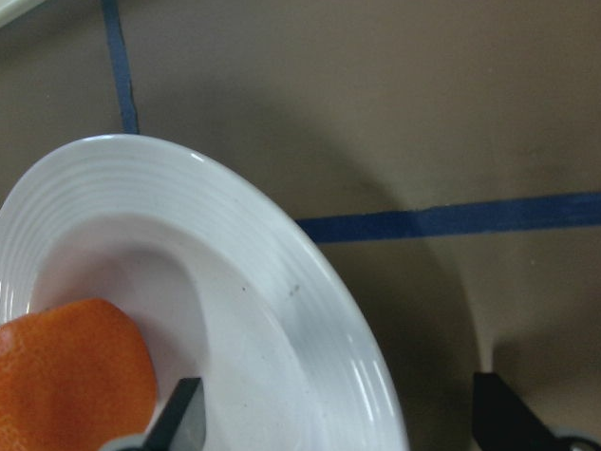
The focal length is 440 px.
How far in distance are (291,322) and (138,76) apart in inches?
5.11

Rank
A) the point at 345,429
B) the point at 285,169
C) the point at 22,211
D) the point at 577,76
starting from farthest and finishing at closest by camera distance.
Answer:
the point at 22,211, the point at 285,169, the point at 345,429, the point at 577,76

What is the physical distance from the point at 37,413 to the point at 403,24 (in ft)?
0.604

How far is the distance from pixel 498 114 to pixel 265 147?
0.083m

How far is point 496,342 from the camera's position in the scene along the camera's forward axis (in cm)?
14.3

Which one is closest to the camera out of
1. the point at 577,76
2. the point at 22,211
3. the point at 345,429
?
the point at 577,76

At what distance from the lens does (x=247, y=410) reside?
0.187 meters

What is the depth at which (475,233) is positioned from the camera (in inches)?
5.55

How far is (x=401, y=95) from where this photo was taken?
145 mm

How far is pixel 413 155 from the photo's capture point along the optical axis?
0.480ft

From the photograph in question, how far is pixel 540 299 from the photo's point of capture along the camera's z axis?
13.5 centimetres

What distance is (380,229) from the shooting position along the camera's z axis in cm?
15.5

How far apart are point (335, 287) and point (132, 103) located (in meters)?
0.133

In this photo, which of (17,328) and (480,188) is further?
(17,328)

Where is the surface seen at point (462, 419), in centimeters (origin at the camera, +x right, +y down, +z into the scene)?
(5.6, 6.7, 15.2)

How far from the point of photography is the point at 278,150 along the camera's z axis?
0.555 feet

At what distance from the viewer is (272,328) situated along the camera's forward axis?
0.544ft

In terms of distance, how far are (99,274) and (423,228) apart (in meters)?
0.147

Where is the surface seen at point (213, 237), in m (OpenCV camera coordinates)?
(-0.031, 0.004, 0.156)

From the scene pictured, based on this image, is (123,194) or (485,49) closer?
(485,49)

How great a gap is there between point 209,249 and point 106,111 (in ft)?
0.318

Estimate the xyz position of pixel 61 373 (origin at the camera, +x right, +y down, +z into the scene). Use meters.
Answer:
(-0.090, 0.056, 0.166)

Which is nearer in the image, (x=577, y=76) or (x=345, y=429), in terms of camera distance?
(x=577, y=76)
